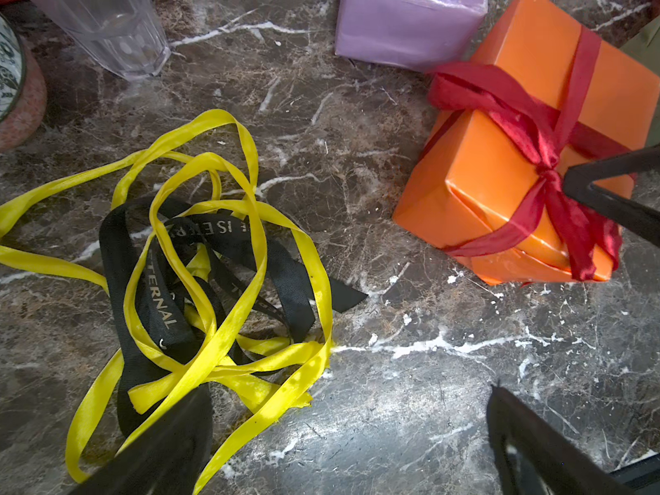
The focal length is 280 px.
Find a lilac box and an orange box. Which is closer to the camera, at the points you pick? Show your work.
Lilac box: at (416, 35), depth ~ 27.2 cm
Orange box: at (471, 181), depth ~ 18.6 cm
Comparison: 18.6 < 27.2
Answer: orange box
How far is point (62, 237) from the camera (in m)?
0.239
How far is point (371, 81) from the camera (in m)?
0.309
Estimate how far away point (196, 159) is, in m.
0.239
